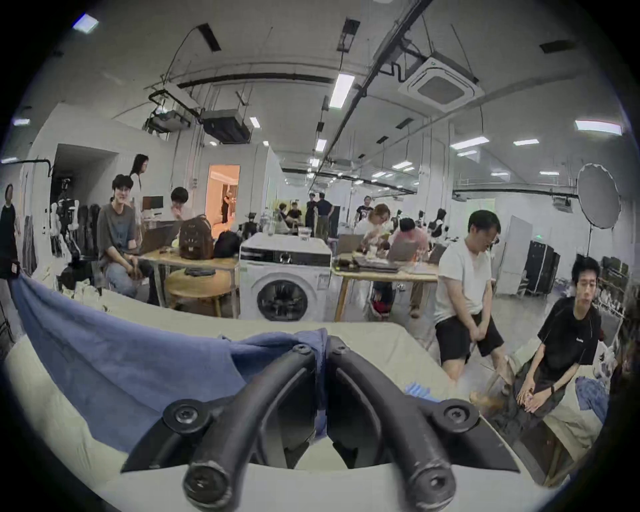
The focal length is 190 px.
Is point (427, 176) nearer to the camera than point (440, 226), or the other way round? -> Point (440, 226).
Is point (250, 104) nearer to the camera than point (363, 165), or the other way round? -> Point (250, 104).
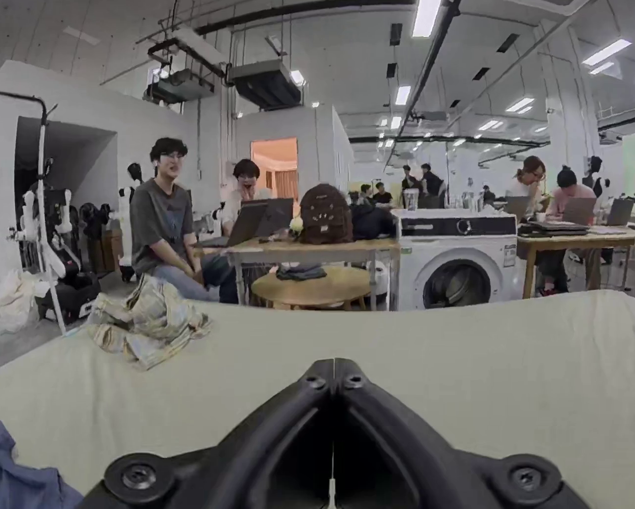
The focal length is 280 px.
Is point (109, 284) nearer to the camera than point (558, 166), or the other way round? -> Point (109, 284).
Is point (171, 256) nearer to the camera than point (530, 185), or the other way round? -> Point (171, 256).
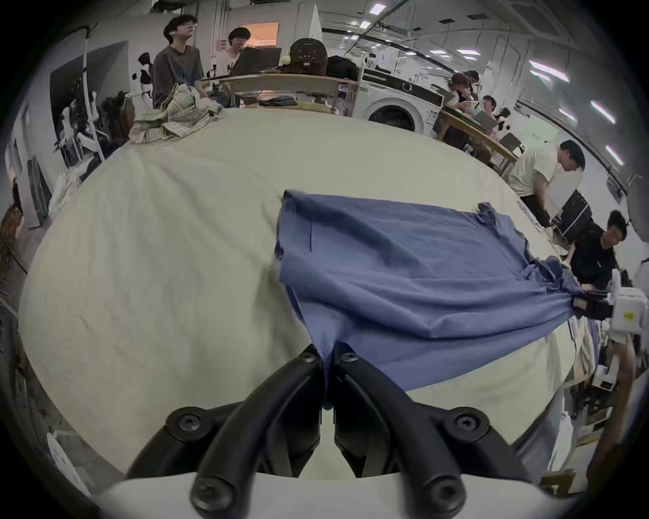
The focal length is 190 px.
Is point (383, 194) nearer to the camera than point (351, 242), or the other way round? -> Point (351, 242).
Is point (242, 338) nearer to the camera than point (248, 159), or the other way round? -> Point (242, 338).
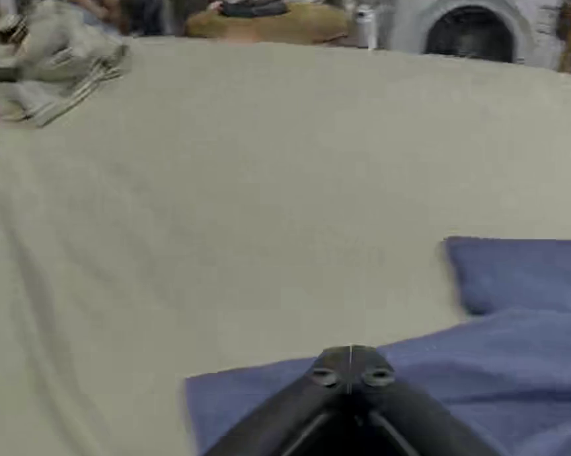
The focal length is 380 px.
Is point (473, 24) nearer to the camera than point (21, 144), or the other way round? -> Point (21, 144).
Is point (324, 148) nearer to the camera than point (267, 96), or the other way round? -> Point (324, 148).
